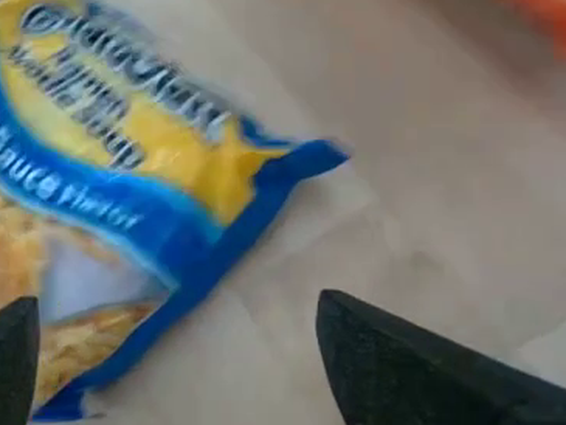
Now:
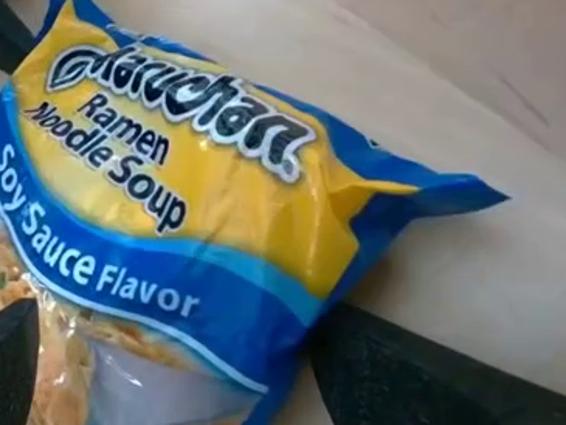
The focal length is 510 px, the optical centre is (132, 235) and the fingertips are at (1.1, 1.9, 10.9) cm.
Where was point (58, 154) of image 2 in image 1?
[30, 91]
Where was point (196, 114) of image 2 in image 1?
[148, 84]
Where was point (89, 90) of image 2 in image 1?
[58, 44]
